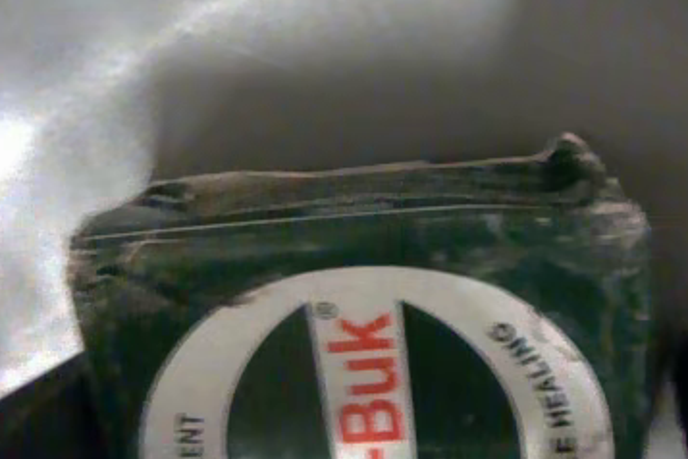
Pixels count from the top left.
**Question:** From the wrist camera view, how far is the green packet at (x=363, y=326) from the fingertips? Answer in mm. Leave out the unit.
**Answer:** 25

